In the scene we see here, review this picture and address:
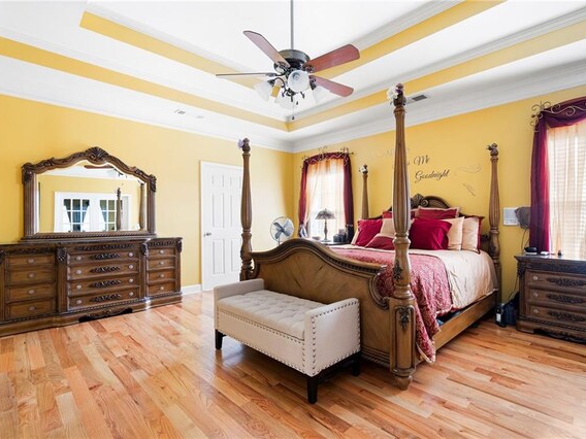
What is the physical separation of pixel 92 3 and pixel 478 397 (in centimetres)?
429

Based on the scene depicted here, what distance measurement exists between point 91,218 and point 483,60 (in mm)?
4941

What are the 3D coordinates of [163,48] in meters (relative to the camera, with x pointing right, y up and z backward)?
(-1.35, 1.79, -3.27)

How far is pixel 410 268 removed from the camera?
2175mm

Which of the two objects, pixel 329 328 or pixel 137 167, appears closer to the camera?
pixel 329 328

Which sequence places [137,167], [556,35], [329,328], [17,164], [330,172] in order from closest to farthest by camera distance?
[329,328], [556,35], [17,164], [137,167], [330,172]

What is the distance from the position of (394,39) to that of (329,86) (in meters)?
1.13

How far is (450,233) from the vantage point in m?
3.45

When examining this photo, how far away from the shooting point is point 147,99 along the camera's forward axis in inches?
154

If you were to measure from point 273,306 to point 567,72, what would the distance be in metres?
3.74

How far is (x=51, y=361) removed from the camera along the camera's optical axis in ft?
8.67

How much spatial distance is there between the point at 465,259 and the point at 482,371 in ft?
3.49

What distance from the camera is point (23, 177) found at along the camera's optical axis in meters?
3.63

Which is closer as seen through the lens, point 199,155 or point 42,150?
point 42,150

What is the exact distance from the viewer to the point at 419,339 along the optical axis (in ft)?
6.96

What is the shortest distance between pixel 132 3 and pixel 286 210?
4.21 meters

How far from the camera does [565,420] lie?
1.71 m

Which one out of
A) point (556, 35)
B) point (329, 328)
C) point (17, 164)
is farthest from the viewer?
point (17, 164)

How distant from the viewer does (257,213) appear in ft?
19.4

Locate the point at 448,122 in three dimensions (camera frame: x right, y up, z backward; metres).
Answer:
(2.06, 1.29, -4.03)

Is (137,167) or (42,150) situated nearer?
(42,150)

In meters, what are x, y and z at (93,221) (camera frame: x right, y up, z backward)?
(-2.59, -0.02, -4.09)

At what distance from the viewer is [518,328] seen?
305cm
